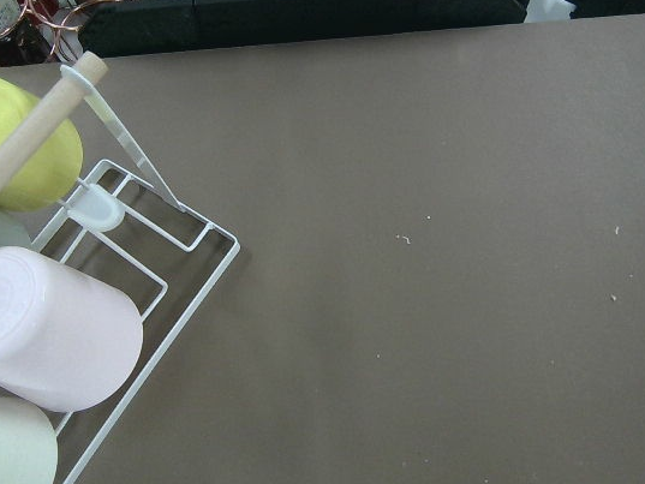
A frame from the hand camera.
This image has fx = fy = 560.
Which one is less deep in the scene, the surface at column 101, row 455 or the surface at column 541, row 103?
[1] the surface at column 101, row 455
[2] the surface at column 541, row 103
[1] the surface at column 101, row 455

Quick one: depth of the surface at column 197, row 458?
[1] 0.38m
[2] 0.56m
[1] 0.38m

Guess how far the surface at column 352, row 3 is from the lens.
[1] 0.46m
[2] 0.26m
[1] 0.46m

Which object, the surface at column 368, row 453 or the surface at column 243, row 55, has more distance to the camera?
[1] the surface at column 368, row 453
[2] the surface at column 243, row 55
[2] the surface at column 243, row 55

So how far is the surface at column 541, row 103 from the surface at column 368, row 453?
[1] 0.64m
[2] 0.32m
[2] 0.32m

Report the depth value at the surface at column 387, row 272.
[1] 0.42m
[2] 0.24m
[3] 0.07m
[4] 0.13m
[1] 0.42m

